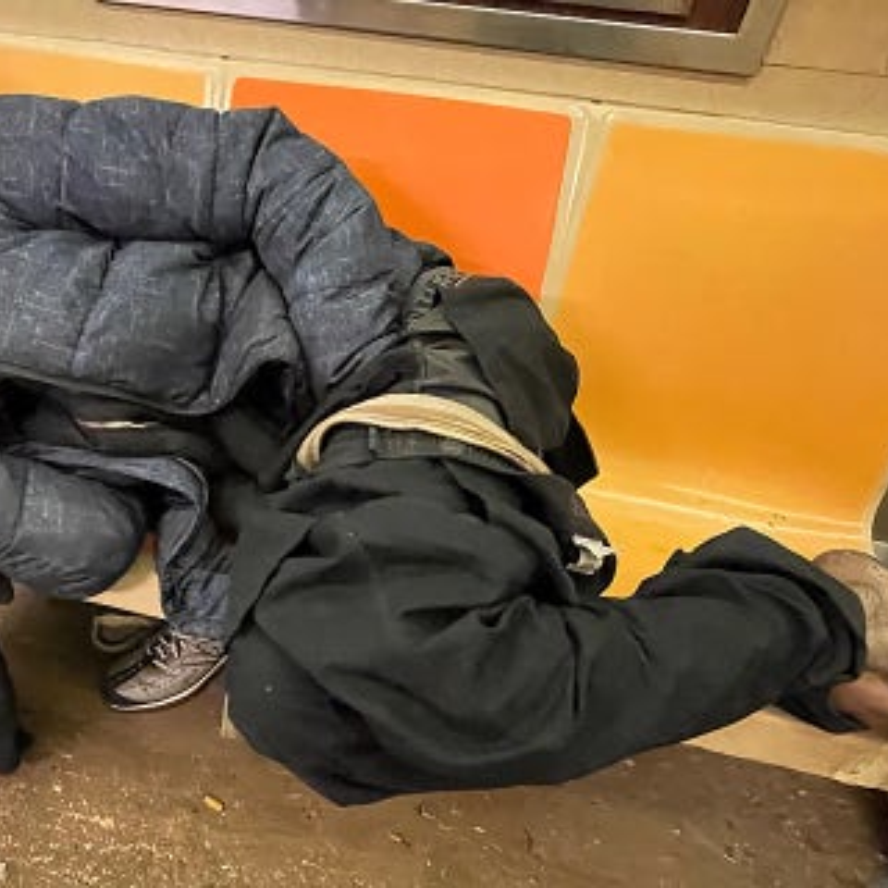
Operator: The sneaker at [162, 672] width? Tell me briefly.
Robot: Close to 3.5 in.
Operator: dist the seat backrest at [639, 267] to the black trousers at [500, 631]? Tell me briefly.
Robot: Around 21.4 in, point to point.
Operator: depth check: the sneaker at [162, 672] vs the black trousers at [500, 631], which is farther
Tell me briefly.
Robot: The sneaker sits farther back.
